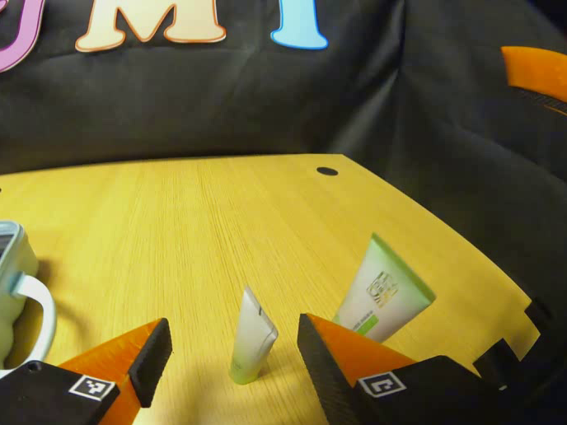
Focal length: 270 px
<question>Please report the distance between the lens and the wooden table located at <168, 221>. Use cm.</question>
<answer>36.5 centimeters.</answer>
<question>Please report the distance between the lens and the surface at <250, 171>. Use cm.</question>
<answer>57.3 centimeters.</answer>
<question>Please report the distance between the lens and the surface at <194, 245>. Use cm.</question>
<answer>32.6 centimeters.</answer>
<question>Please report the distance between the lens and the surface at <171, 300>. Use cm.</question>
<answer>24.0 centimeters.</answer>
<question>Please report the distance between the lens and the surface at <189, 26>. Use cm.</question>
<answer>42.1 centimeters.</answer>
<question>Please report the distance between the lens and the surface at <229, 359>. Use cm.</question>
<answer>19.2 centimeters.</answer>
